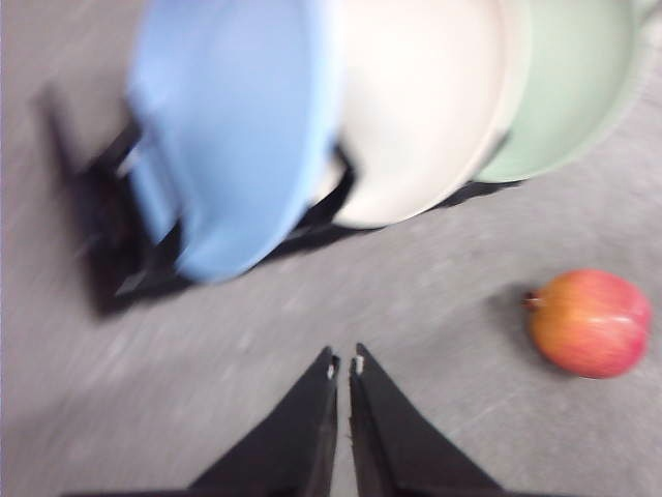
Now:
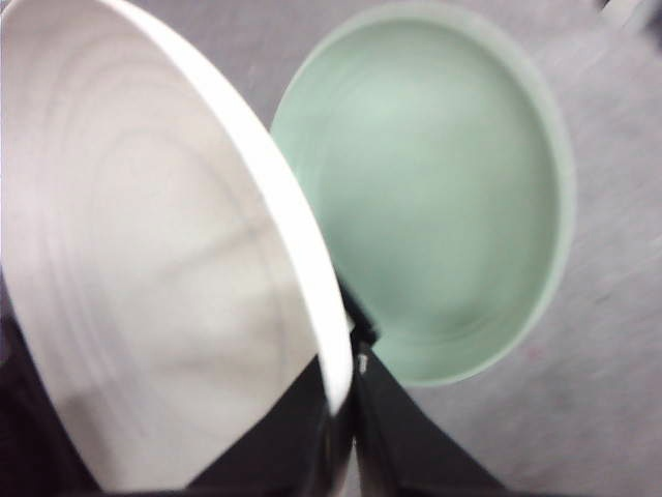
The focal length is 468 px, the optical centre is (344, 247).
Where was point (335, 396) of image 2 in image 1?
moved
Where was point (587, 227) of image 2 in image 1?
[616, 150]
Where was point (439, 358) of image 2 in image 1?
[533, 163]
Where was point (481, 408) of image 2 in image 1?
[544, 231]
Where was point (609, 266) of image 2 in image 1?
[631, 175]
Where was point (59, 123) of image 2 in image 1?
out of view
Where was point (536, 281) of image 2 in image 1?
[606, 100]
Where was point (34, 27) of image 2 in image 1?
out of view
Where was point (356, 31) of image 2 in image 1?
out of view
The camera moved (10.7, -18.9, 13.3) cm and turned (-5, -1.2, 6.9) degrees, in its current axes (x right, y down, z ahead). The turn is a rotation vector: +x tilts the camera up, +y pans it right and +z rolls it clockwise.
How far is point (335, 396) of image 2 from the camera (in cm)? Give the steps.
Match in image 1: it moved, so can't triangulate
Depth by eye ≈ 10.0 cm
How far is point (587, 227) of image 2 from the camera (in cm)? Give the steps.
Match in image 1: (616, 150)
Lens distortion: small
Corrected for the turn = (616, 150) rotated by (5, 1.2, -6.9) degrees = (620, 71)
Parallax in y = 71 − 227 = -156 px
Pixels from centre = 71 − 247 = -176 px
Depth = (focal length × move down − pixels from centre × move ahead) ÷ parallax = (468 × (-18.9) − (-176) × 13.3) ÷ (-156) = (-8845.2 − (-2340.8)) ÷ (-156) = -6504.4 ÷ (-156) = 41.7 cm
